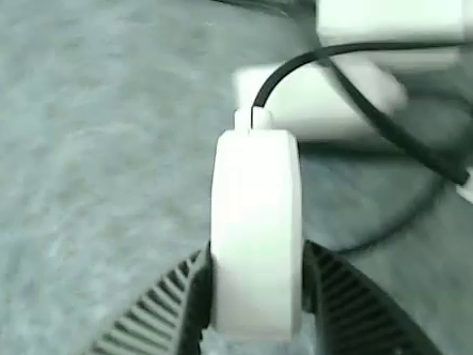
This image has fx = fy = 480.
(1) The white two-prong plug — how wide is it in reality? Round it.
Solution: 2 centimeters
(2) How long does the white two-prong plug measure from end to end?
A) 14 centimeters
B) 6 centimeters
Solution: B
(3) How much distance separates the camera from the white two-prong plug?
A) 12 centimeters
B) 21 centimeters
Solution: A
